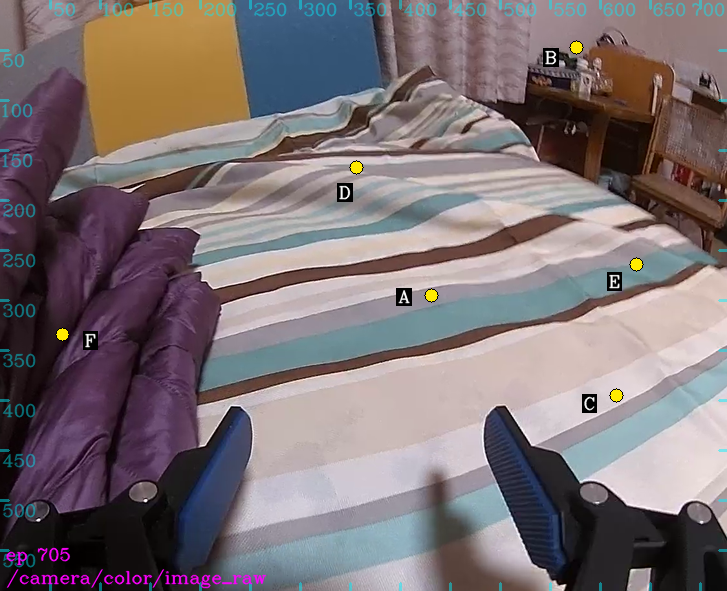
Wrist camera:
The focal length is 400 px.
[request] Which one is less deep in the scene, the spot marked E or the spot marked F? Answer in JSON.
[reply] {"value": "spot marked F"}
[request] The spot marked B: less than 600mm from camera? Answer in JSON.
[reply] {"value": false}
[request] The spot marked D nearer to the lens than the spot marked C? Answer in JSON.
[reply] {"value": false}
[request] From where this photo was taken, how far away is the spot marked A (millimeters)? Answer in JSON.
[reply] {"value_mm": 242}
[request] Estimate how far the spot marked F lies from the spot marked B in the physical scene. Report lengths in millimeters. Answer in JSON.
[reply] {"value_mm": 2056}
